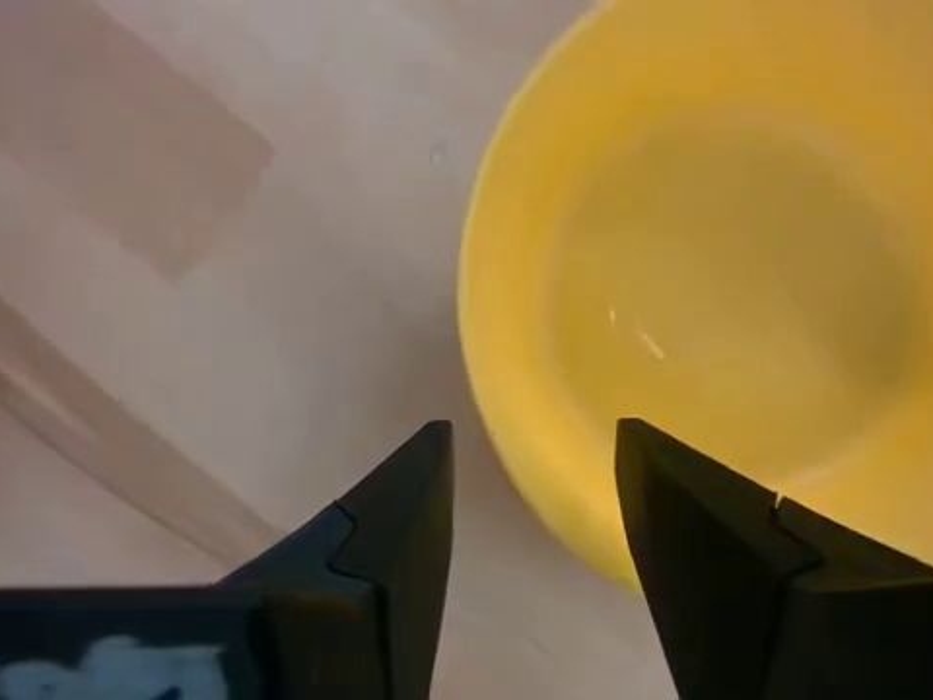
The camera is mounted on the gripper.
- To aim at the yellow bowl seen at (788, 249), must I shift up or down in what my camera sees?
- up
- Exercise: find the lateral displacement from the fingertips to the yellow bowl. A rough figure will do.
- right by 6 centimeters
- Determine the axial distance between the fingertips and the yellow bowl. A rough figure will do.
- ~5 centimeters
